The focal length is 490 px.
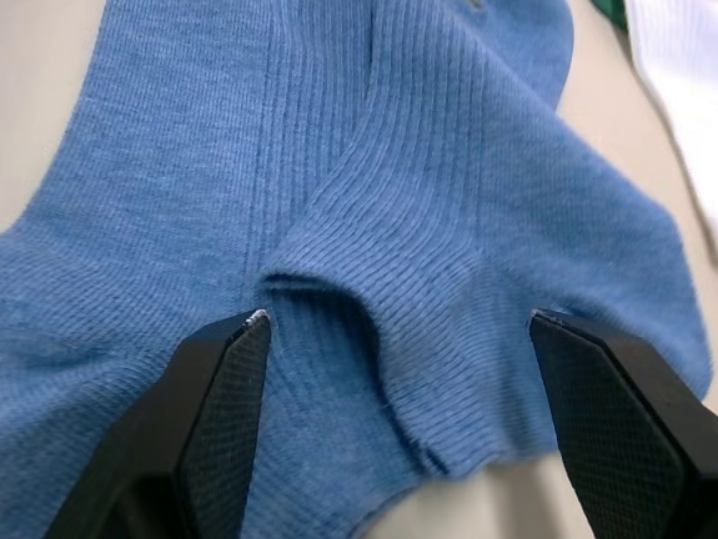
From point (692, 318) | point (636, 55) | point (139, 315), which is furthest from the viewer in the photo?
point (636, 55)

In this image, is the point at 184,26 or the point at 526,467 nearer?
the point at 526,467

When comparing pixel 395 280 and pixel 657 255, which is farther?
pixel 657 255

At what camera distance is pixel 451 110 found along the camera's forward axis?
0.408 ft

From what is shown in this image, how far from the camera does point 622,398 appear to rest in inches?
2.70

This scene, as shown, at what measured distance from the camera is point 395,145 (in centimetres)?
12.1

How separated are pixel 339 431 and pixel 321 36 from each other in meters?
0.104

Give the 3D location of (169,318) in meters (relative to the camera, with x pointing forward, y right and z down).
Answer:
(0.088, -0.034, 0.009)

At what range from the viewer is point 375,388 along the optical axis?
96 mm

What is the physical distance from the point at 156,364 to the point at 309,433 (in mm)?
30

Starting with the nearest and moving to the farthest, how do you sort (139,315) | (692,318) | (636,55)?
1. (139,315)
2. (692,318)
3. (636,55)

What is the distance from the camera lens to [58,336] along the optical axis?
0.263ft

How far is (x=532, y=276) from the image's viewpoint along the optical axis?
0.115 meters

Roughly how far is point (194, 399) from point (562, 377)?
2.54 inches

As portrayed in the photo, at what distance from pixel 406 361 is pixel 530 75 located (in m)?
0.133

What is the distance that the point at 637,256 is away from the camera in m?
0.118

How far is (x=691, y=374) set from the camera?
109mm

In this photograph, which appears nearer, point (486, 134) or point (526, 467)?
point (526, 467)

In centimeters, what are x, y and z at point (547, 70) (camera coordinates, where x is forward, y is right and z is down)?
(18.4, 7.1, -7.5)

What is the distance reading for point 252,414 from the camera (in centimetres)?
8.5

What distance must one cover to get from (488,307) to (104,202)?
8.3cm

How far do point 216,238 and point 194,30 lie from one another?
0.062 m

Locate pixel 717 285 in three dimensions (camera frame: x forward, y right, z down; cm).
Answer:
(16.4, 12.2, 0.5)
